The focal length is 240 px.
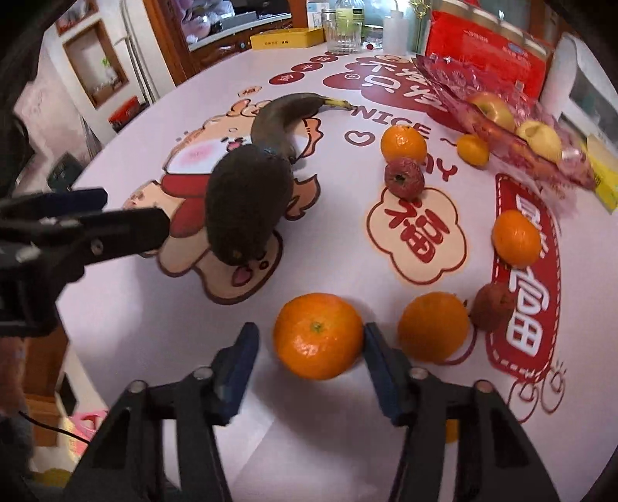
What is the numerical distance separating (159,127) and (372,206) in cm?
35.4

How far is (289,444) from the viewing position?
10.7 cm

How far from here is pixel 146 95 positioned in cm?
85.8

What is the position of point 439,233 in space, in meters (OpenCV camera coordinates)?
(0.096, -0.024, 0.154)

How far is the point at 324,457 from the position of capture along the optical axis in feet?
0.335

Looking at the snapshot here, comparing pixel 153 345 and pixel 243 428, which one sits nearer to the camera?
pixel 243 428

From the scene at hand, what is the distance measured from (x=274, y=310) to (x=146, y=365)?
108mm

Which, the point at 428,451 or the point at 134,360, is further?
the point at 134,360

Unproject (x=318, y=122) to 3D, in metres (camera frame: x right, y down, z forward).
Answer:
(0.009, -0.154, 0.220)

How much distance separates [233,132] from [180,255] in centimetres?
15.6

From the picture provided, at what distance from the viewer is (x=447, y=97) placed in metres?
0.144

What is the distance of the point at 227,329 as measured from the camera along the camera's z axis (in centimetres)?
13.8

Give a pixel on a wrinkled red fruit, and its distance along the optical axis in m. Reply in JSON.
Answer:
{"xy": [494, 306], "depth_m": 0.106}

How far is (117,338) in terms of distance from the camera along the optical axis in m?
0.139

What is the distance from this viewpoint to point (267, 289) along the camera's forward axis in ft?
0.483

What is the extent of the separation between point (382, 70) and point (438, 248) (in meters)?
0.363

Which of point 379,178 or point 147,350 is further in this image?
point 379,178

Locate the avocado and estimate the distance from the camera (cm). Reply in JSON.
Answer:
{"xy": [247, 204], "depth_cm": 12.3}

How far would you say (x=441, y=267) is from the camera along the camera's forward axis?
14.3 cm
